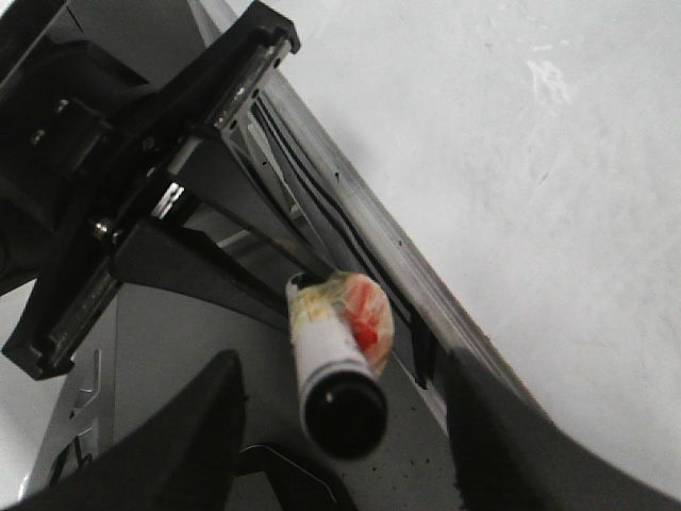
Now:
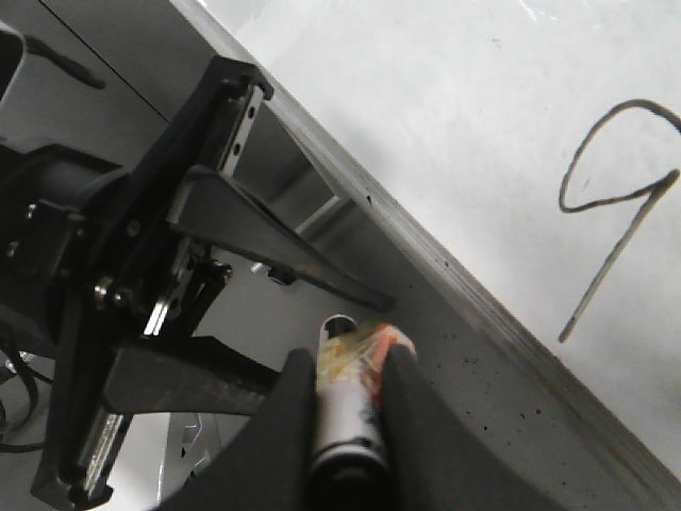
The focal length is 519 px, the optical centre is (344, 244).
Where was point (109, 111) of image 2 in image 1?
hidden
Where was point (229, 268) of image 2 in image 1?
moved
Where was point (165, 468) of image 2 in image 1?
[50, 426]
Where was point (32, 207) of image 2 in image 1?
moved
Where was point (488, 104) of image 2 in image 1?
[470, 99]
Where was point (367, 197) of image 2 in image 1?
[335, 173]
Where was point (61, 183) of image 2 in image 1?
moved
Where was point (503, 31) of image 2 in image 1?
[497, 36]
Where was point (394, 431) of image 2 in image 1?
on the gripper
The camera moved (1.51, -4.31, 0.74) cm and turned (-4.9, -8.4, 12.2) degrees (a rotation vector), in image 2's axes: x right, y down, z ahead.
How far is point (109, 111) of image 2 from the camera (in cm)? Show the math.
Same point in image 1: hidden, so can't triangulate
Depth by eye ≈ 106.9 cm
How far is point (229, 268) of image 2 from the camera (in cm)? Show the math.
Same point in image 1: it moved, so can't triangulate
Depth by eye ≈ 21.6 cm
